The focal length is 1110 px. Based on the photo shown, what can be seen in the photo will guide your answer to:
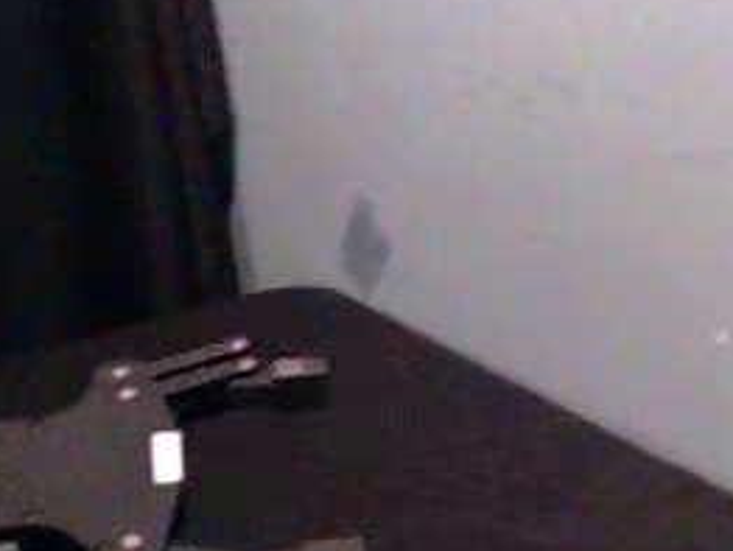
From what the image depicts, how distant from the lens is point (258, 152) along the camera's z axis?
0.917 metres

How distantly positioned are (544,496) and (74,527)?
28.7cm

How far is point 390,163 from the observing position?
2.440 ft

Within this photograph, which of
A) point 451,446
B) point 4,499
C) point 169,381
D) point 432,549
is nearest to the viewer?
point 4,499

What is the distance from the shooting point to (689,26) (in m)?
0.493

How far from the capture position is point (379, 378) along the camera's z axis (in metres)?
0.694

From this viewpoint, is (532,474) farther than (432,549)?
Yes

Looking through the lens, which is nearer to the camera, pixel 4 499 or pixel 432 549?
pixel 4 499

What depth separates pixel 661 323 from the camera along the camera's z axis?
551mm

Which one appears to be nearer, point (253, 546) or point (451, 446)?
point (253, 546)

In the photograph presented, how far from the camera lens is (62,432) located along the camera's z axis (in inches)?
13.49

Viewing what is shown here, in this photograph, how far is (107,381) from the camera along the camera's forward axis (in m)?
0.359

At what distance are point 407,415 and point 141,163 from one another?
0.403 metres

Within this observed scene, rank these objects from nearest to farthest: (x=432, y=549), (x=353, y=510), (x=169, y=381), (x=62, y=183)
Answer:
1. (x=169, y=381)
2. (x=432, y=549)
3. (x=353, y=510)
4. (x=62, y=183)

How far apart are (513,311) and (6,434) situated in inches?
14.89

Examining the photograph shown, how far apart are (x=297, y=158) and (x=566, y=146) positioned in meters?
0.319

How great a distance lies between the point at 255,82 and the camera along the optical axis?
2.910 feet

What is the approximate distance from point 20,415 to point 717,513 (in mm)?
432

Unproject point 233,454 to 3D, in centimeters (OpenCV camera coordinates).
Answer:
(-7.5, 10.2, 62.1)

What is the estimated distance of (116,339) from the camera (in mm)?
815

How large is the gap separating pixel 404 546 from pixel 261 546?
0.229 feet

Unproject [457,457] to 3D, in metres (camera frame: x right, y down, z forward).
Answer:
(0.049, 0.098, 0.587)

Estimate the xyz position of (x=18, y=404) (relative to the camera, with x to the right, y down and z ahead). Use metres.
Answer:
(-0.228, 0.085, 0.719)
